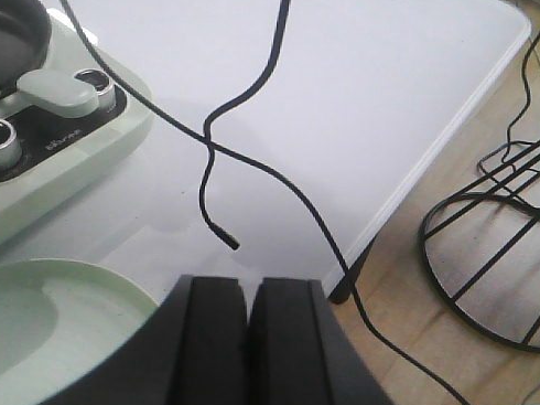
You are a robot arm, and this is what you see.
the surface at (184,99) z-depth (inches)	21
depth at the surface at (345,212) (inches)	19
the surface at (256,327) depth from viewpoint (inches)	4
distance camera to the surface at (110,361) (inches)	3
